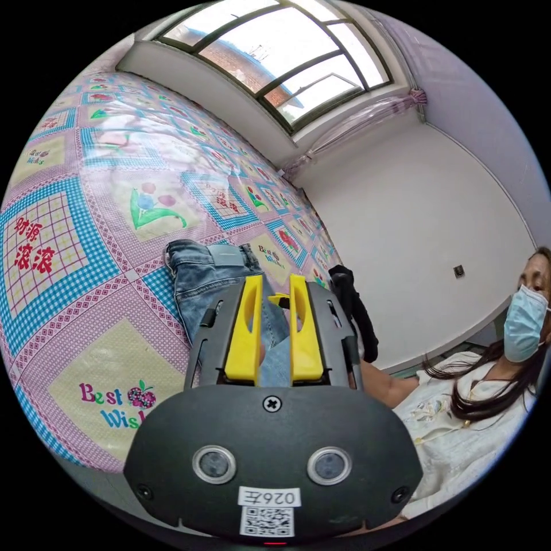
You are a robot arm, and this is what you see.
What's the length of the vector from the spot at 155,302 to the spot at 396,204? (in cm)
That's roughly 176.8 cm.
How far off is the spot at 406,332 from whoever took this picture? (in cm)
103.8 cm from the camera.
Need to know the nearer one: the spot at 155,302 or the spot at 369,268.
The spot at 155,302 is closer to the camera.
How far is the spot at 369,268 from the spot at 255,183? (in cm)
It's about 117.9 cm.
